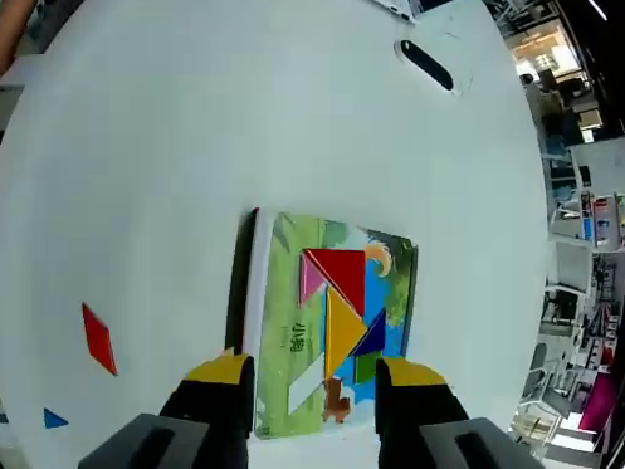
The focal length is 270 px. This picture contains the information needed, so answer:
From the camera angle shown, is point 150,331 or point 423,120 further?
point 423,120

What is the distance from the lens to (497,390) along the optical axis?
438 mm

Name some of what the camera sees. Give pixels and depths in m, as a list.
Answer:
- pattern sheet [286,336]: 0.196 m

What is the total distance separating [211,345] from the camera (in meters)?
0.191

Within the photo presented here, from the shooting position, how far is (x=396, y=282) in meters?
0.251

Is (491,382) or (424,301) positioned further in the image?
(491,382)

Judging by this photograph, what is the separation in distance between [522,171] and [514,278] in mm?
291

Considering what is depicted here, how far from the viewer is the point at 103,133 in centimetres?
15.5

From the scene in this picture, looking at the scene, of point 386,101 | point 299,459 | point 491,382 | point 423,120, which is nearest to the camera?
point 299,459

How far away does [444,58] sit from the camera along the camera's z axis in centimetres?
38.0

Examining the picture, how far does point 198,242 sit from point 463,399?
0.498 metres

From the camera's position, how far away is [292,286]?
0.202 metres

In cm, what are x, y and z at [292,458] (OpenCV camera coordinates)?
(-2.2, 24.4, 21.3)

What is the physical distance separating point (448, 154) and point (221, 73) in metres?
0.317

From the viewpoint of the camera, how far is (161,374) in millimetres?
169

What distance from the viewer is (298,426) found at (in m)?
0.192

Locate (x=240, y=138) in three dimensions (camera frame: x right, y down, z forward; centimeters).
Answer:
(-6.1, -8.1, 21.0)

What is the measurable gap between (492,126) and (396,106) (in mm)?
325
